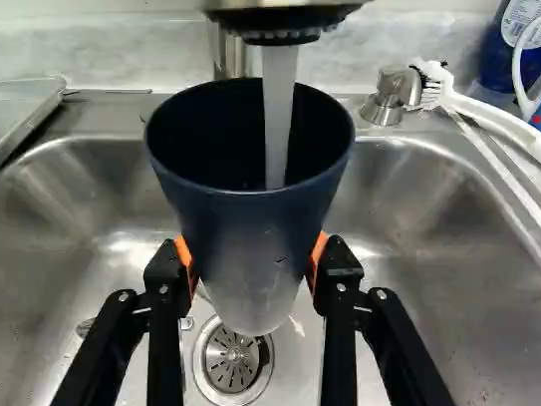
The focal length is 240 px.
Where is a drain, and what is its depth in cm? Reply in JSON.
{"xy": [232, 360], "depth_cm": 32.5}
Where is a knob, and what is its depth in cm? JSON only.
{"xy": [384, 98], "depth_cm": 30.0}
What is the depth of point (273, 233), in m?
0.075
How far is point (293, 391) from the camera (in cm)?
30.2
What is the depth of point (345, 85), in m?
0.369
